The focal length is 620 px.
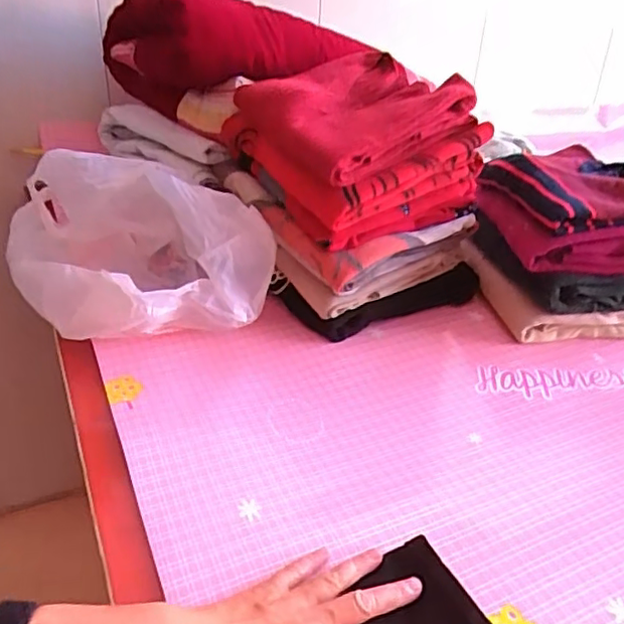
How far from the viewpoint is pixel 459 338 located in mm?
741

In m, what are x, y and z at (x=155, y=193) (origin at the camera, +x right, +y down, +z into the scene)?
(-0.189, -0.143, 0.748)

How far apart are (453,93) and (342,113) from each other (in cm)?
12.4

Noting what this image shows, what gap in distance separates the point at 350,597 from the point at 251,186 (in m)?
0.524

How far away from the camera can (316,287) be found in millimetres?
726

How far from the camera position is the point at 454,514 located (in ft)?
1.680

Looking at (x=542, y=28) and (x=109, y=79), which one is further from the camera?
(x=542, y=28)

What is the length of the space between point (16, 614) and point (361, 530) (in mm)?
253

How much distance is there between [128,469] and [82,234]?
0.434 meters

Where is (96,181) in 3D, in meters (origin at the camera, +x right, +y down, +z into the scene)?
(-0.256, -0.155, 0.736)

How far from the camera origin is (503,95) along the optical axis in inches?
57.87

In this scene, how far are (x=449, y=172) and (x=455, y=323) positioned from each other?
0.615ft

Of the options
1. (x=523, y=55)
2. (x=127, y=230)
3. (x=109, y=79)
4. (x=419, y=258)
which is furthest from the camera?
(x=523, y=55)

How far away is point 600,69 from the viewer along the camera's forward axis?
5.044 ft

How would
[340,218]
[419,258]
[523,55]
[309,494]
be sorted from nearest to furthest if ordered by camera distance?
[309,494] → [340,218] → [419,258] → [523,55]

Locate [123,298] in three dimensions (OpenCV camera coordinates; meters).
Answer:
(-0.201, -0.014, 0.659)

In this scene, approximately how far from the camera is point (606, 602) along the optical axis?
454 millimetres

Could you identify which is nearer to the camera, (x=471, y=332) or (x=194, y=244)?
(x=194, y=244)

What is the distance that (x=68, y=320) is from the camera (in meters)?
0.706

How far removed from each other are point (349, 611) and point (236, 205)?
0.461 metres

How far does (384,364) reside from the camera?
27.11 inches

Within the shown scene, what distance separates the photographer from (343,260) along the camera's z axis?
2.166 feet

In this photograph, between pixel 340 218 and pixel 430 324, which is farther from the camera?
pixel 430 324
